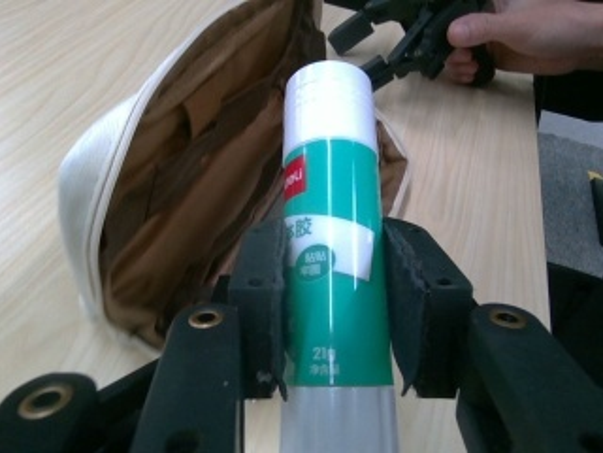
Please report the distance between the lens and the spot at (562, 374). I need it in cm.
It's roughly 5.8 cm from the lens.
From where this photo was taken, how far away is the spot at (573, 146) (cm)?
I'd estimate 144.9 cm.
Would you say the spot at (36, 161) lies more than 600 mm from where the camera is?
no
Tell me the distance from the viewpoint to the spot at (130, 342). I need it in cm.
It's 19.2 cm away.
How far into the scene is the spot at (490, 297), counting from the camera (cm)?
24.1 cm or so.
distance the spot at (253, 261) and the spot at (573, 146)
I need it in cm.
I'd say 169.9 cm.
